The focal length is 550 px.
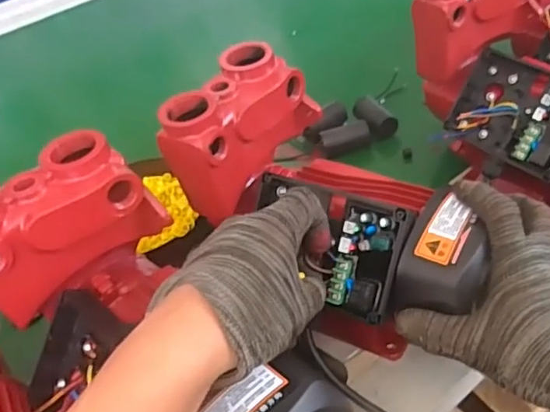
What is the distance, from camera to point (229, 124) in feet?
1.34

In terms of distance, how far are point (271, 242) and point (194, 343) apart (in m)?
0.08

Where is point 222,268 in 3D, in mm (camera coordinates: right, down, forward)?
(-27, 34, 304)

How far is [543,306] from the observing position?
1.061 ft

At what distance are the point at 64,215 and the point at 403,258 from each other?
22.2 centimetres

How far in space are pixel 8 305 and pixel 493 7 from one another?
455 millimetres

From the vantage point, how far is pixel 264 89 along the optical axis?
427mm

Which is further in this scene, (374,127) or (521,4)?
(374,127)

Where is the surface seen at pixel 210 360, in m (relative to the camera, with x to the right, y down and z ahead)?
(-0.030, 0.075, 0.276)

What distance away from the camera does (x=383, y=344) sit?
0.45 metres

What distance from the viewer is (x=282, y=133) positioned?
472 millimetres

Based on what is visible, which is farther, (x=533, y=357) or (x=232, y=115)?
(x=232, y=115)

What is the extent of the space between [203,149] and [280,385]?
16.7cm

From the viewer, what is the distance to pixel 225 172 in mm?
419

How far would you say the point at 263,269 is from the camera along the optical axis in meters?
0.31

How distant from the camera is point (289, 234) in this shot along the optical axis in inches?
13.29

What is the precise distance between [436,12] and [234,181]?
230 millimetres

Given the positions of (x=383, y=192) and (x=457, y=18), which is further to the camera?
(x=457, y=18)

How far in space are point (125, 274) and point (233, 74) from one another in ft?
0.59

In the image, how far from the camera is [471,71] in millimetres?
508

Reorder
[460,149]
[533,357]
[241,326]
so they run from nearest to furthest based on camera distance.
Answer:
[241,326], [533,357], [460,149]

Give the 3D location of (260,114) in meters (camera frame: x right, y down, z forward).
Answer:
(-0.009, -0.069, 0.427)

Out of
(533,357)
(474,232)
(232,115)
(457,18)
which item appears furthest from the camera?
(457,18)
